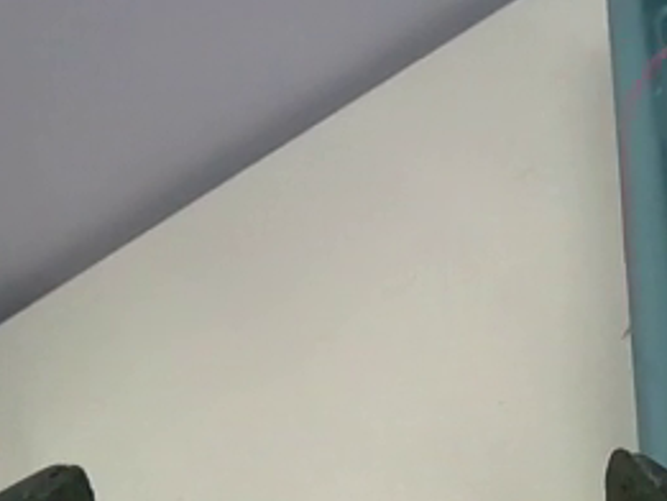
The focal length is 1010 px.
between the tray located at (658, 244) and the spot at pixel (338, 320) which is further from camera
the spot at pixel (338, 320)

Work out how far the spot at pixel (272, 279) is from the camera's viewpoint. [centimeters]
approximately 66.7 cm

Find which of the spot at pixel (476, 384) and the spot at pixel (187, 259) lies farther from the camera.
the spot at pixel (187, 259)

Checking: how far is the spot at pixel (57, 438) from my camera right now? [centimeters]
approximately 63.2 cm

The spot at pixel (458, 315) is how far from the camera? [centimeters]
approximately 58.1 cm

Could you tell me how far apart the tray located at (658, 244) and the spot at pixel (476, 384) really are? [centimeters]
approximately 14.2 cm

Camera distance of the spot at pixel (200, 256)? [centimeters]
approximately 71.5 cm

